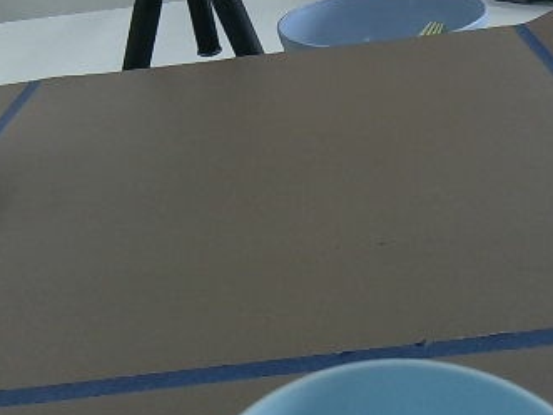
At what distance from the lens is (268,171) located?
456 millimetres

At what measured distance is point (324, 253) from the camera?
0.369 m

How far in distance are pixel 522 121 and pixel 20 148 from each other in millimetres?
330

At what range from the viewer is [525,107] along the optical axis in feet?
1.596

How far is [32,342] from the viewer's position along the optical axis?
0.341 meters

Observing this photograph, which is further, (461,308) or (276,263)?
(276,263)

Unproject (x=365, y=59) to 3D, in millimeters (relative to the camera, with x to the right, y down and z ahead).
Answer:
(69, -115, 608)

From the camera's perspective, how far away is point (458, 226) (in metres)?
0.373

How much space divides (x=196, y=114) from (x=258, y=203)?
0.149 m

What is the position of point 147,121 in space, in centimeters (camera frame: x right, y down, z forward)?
(-8.9, -5.9, 55.5)

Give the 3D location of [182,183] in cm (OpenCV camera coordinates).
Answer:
(-5.4, -1.4, 45.8)

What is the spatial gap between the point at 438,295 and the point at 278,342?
0.235ft

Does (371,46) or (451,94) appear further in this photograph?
(371,46)

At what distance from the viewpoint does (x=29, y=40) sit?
1.194 meters

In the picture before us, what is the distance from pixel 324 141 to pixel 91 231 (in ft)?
0.496

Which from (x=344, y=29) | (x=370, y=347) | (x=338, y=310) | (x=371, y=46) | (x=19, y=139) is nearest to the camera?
(x=370, y=347)

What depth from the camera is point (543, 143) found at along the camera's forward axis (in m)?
0.438

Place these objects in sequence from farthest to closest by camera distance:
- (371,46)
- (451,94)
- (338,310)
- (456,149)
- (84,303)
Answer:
(371,46) → (451,94) → (456,149) → (84,303) → (338,310)

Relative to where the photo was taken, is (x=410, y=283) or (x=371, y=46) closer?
(x=410, y=283)

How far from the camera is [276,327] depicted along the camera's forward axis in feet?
1.061

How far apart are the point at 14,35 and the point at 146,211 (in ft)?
2.922

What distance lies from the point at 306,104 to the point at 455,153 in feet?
0.437

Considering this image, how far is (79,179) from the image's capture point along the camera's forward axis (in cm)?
48.3
